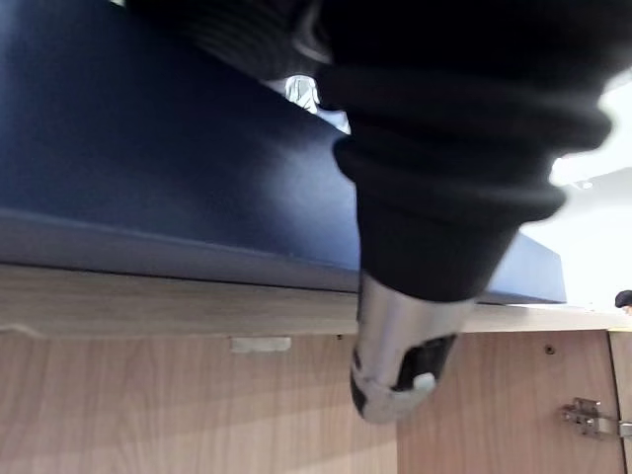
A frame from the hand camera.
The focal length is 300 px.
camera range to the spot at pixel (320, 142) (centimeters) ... 7
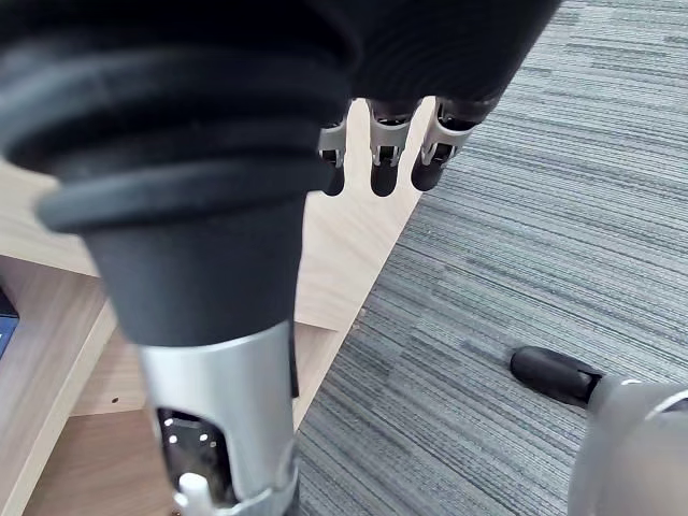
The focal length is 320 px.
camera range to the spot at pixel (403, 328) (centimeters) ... 62
